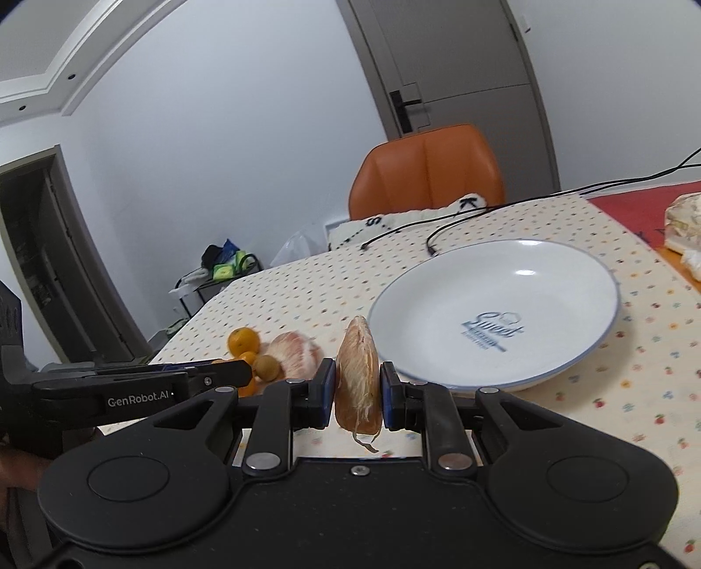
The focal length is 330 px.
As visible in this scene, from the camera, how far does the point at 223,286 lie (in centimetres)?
194.2

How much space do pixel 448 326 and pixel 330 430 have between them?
0.443 feet

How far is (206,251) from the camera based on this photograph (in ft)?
6.386

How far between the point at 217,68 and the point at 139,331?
2.155m

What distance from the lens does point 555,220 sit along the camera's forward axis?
41.6 centimetres

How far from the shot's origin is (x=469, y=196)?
2.538ft

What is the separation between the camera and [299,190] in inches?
71.42

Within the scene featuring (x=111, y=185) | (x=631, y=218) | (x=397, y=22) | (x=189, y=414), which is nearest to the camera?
(x=189, y=414)

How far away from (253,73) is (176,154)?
0.756 meters

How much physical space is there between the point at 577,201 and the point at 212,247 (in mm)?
2003

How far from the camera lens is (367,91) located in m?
1.502

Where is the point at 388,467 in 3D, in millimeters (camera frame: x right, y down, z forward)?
(5, 34, 57)

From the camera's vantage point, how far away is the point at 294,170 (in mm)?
1764

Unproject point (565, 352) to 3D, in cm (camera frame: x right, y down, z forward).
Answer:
(14.2, 4.3, 19.1)

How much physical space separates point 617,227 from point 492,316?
0.804 feet

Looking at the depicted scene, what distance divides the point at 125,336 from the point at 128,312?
0.829 feet

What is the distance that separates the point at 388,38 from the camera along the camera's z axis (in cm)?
132.9

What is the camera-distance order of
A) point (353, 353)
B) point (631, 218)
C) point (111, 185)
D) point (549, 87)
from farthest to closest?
point (111, 185), point (549, 87), point (631, 218), point (353, 353)

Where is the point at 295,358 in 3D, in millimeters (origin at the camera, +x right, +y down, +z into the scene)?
(-61, 65, 299)

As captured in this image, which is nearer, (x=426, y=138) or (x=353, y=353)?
(x=353, y=353)

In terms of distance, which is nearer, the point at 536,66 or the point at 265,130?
the point at 536,66

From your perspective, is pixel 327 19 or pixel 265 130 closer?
pixel 327 19

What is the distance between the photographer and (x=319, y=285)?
1.601 ft
